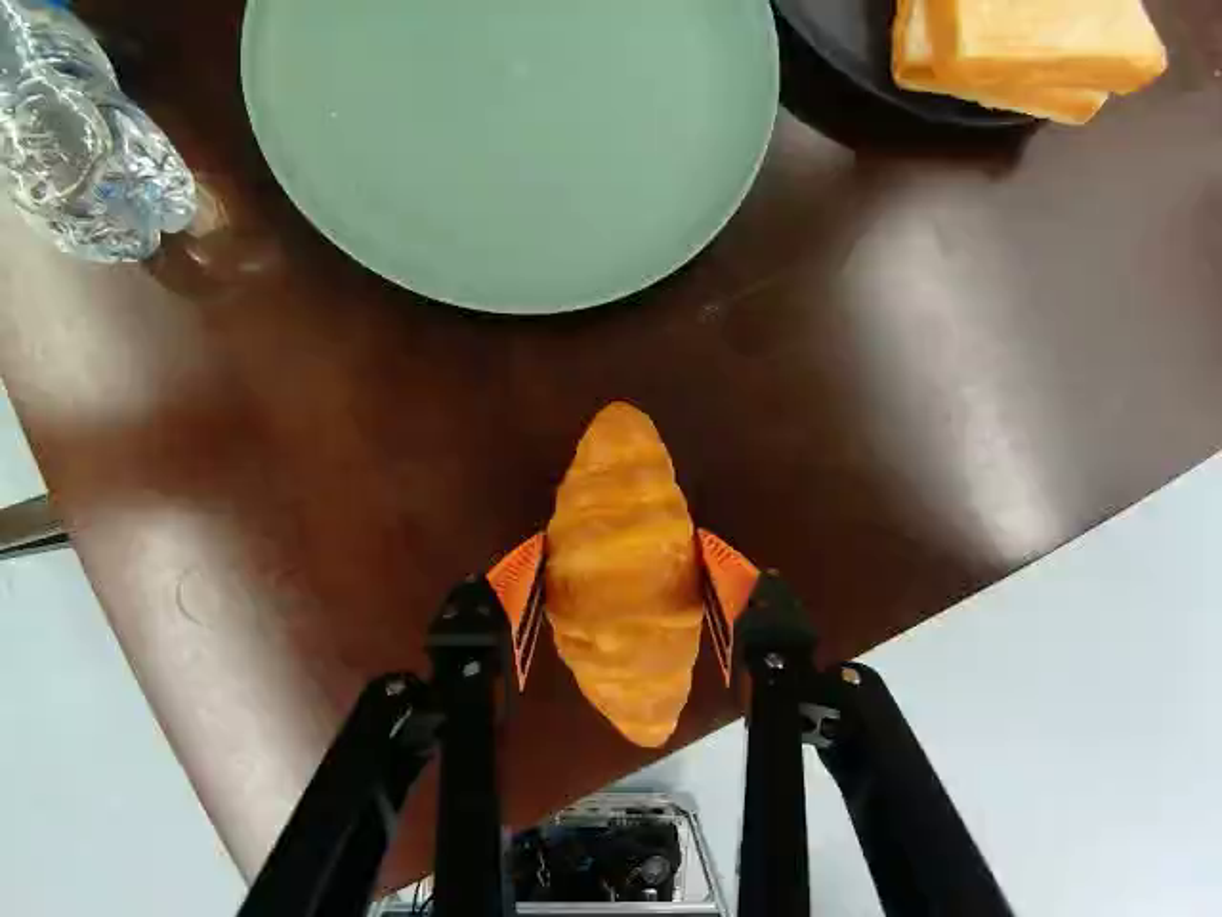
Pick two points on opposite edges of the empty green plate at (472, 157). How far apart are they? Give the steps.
Real span ≈ 23.2 cm
Edge pixels: (266, 157), (762, 157)
Span in the image = 762 − 266 = 496 px
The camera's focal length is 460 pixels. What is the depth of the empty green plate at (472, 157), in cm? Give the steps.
Depth = focal length × real span ÷ span in the image = 460 × 23.2 ÷ 496 = 21.5 cm
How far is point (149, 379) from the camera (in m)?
0.216
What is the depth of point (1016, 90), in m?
0.222
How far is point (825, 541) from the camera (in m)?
0.247
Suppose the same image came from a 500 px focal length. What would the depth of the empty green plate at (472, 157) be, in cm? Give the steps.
Depth = focal length × real span ÷ span in the image = 500 × 23.2 ÷ 496 = 23.4 cm
